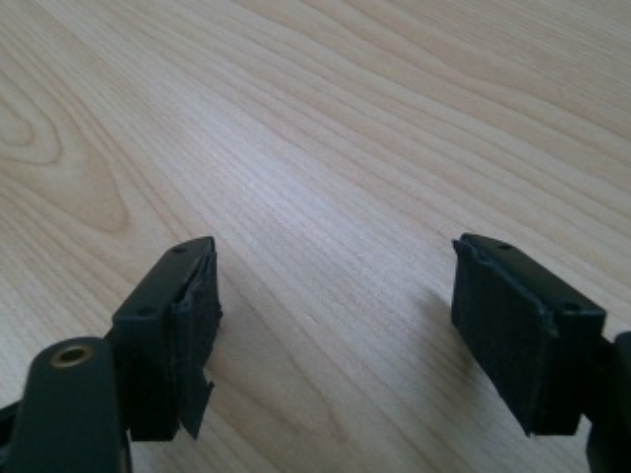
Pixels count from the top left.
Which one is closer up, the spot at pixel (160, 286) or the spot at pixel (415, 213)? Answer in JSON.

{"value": "spot at pixel (160, 286)"}

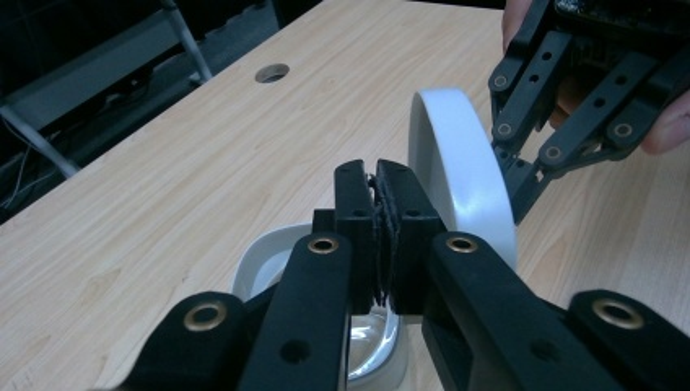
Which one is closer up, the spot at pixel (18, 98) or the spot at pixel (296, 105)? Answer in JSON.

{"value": "spot at pixel (296, 105)"}

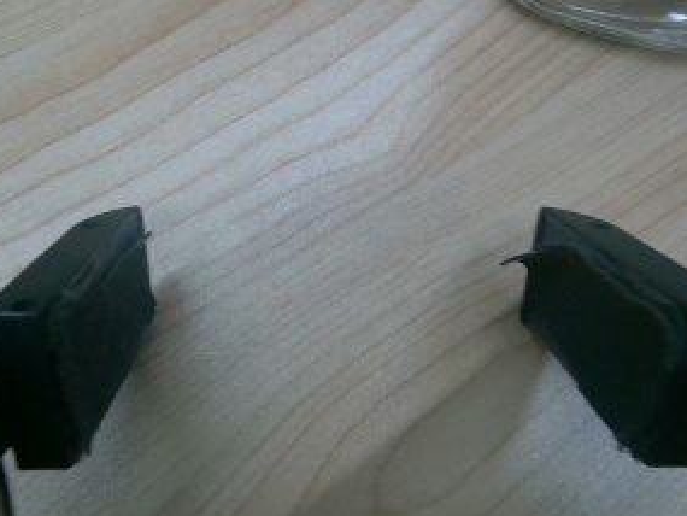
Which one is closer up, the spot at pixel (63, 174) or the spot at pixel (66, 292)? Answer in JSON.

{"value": "spot at pixel (66, 292)"}

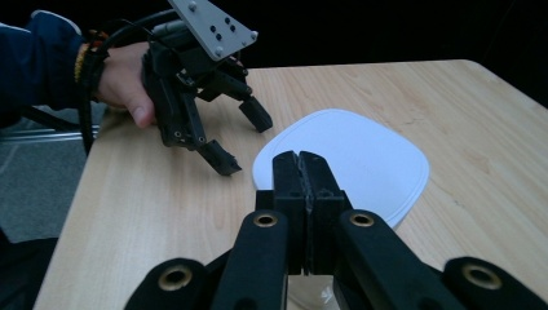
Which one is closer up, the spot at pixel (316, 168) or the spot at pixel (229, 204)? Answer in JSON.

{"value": "spot at pixel (316, 168)"}

